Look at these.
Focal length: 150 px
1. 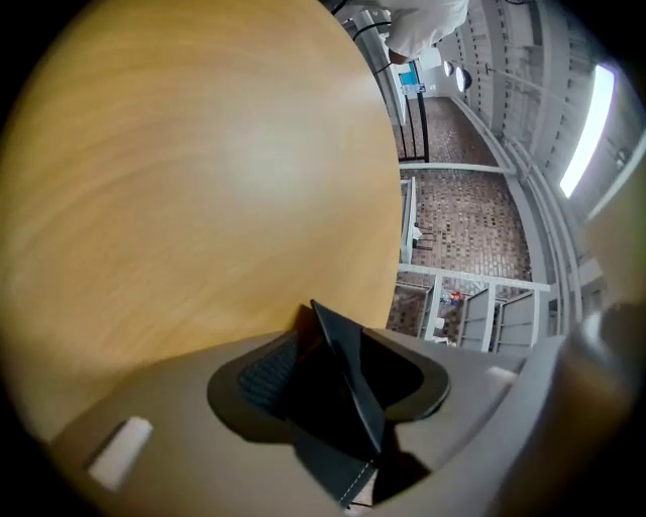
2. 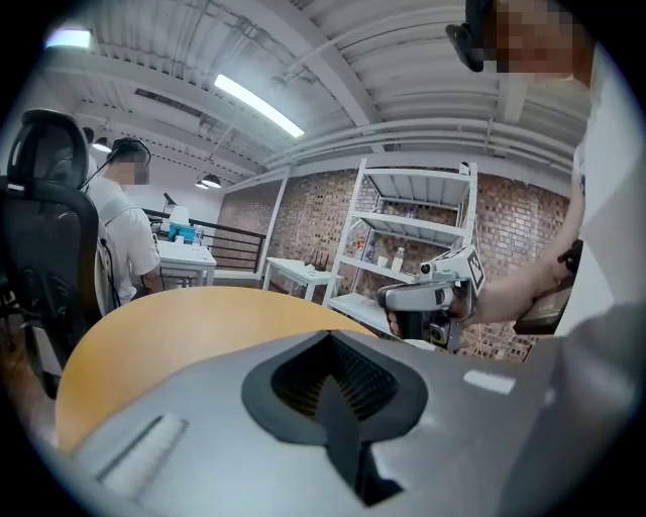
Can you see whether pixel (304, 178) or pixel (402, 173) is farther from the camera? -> pixel (304, 178)
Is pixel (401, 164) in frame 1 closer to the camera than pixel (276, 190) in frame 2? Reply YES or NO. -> YES
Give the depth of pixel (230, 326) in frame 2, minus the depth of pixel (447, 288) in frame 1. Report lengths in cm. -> -74.0cm
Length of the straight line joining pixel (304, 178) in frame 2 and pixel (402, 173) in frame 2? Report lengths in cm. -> approx. 193.2cm
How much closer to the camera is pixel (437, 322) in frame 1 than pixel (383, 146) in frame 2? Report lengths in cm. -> 72.1cm
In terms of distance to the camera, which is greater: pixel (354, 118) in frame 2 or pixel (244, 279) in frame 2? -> pixel (244, 279) in frame 2
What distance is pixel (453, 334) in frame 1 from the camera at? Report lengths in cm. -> approx. 90.8cm
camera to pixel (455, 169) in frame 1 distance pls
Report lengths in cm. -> approx. 163.6cm
